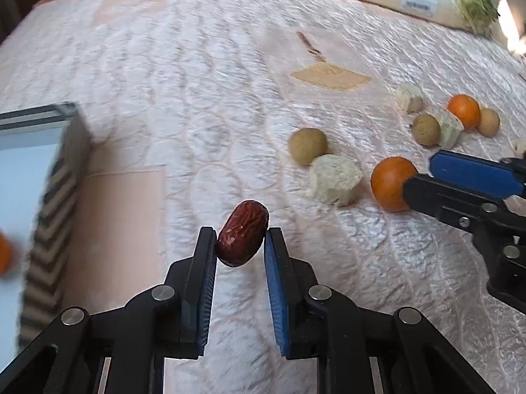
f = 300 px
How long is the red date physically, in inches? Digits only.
1.1
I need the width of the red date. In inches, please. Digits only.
0.7
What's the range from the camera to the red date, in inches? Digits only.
4.5
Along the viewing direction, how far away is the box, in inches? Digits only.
5.0
